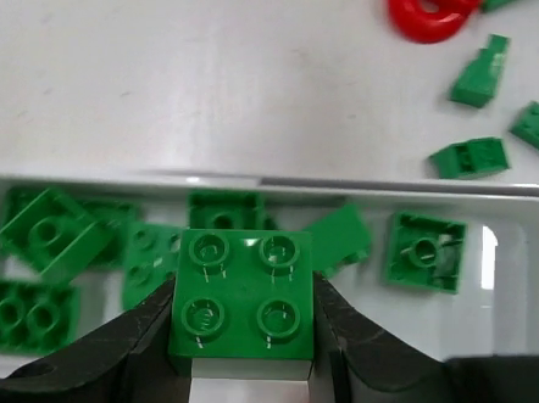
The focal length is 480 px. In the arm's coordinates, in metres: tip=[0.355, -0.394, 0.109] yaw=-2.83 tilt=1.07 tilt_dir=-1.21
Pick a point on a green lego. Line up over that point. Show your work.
Green lego: pixel (538, 127)
Going straight down, the gripper lands at: (248, 280)
Offset right in the image ≈ 0.131 m
Offset up in the image ≈ 0.078 m
Image right, in the arm's axes = (cos(yaw), sin(yaw)) = (cos(-2.83), sin(-2.83)) = (-0.952, -0.307)
Image up, in the arm's axes = (-sin(yaw), cos(yaw)) = (0.307, -0.952)
Move = offset right * image right + offset up * image up = 0.131 * (-0.952, -0.307) + 0.078 * (0.307, -0.952) = (-0.101, -0.114) m
Goal = tip + move = (0.355, -0.394) + (-0.101, -0.114) = (0.254, -0.508) m
Distance to move = sqrt((-0.101)^2 + (-0.114)^2) = 0.152 m
Lined up to begin with (within 0.02 m)? 0.152 >= 0.02, so no
